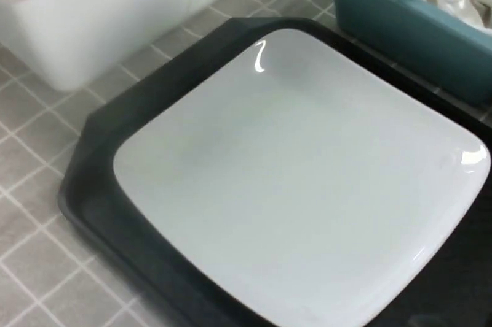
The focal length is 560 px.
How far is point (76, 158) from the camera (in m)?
0.44
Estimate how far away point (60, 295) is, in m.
0.40
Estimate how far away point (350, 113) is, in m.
0.49
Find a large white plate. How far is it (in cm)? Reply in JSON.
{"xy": [305, 180], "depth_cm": 45.7}
